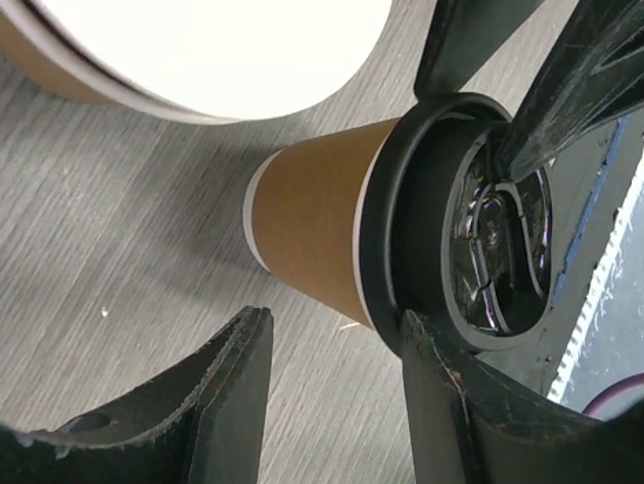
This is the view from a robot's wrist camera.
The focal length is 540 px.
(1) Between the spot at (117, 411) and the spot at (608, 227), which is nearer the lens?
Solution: the spot at (117, 411)
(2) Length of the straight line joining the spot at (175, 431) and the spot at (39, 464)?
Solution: approximately 0.028 m
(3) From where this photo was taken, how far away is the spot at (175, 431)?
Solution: approximately 0.069 m
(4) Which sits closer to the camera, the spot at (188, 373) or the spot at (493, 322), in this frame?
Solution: the spot at (188, 373)
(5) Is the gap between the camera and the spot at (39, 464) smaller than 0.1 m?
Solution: yes
